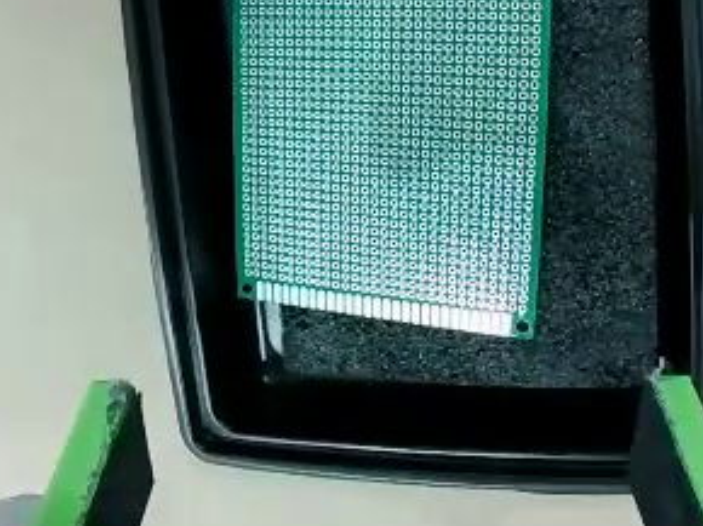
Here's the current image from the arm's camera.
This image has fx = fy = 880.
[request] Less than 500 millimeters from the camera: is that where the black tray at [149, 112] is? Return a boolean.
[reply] True
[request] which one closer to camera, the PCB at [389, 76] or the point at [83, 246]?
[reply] The PCB at [389, 76].
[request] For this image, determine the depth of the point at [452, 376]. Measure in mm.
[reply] 222 millimeters.
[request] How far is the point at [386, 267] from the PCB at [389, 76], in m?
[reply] 0.048 meters.
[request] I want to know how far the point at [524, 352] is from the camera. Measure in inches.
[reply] 8.4 inches.
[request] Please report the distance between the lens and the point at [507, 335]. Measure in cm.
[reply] 21.2 centimeters.
